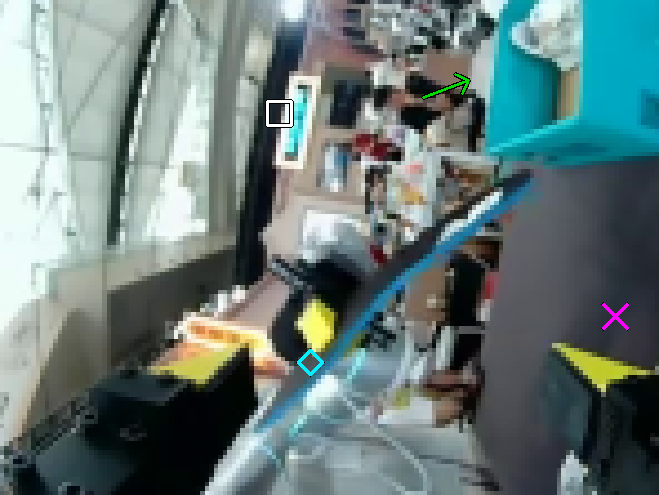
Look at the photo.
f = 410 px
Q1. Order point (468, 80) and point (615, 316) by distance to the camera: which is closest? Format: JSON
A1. {"answer": "point (615, 316)"}

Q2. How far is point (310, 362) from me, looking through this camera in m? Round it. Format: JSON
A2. {"answer_m": 0.3}

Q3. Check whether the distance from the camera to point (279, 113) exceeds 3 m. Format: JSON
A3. {"answer": true}

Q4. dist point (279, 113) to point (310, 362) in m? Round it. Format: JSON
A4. {"answer_m": 7.5}

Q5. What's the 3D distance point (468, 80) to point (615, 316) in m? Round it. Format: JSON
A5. {"answer_m": 5.0}

